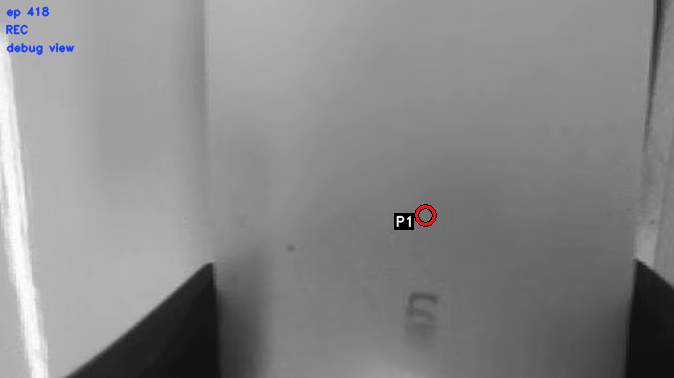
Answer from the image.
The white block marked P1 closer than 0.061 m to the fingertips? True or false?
True
